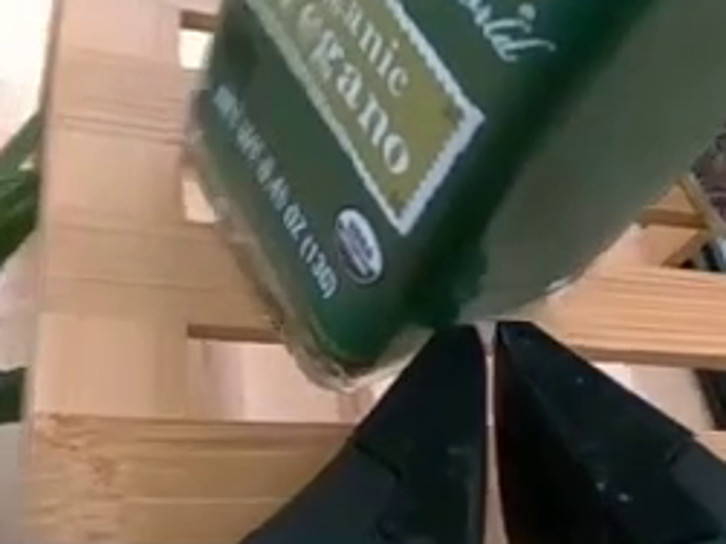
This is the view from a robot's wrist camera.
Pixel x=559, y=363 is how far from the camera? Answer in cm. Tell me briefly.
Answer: Close to 9.2 centimetres.
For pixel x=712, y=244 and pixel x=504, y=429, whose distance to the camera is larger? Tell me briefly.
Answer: It would be pixel x=712, y=244.
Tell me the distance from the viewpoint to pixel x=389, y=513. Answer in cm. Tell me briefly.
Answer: 6.4 centimetres from the camera.
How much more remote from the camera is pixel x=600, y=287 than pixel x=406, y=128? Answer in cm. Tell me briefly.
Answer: It's 5.0 centimetres deeper.
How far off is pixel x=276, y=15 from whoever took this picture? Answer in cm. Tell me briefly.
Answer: It's 9.6 centimetres away.
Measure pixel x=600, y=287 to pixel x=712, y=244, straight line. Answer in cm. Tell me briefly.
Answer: About 3.5 centimetres, straight-line.
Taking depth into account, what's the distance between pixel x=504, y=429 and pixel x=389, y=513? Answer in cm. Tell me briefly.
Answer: Looks like 3.6 centimetres.
